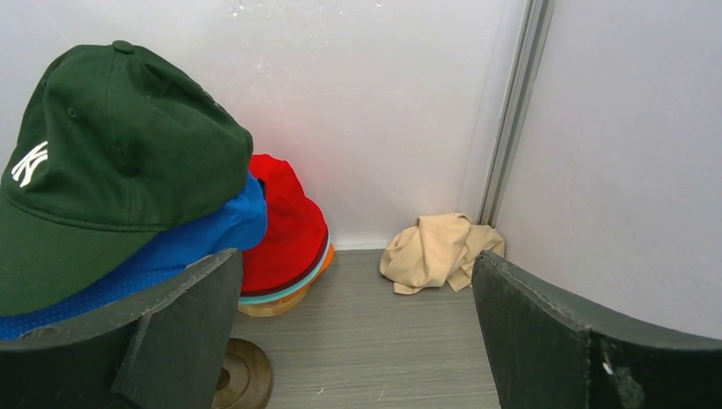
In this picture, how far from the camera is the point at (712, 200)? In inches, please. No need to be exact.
14 inches
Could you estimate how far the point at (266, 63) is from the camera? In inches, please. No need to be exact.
26 inches
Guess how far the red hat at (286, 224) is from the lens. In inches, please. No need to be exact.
24 inches
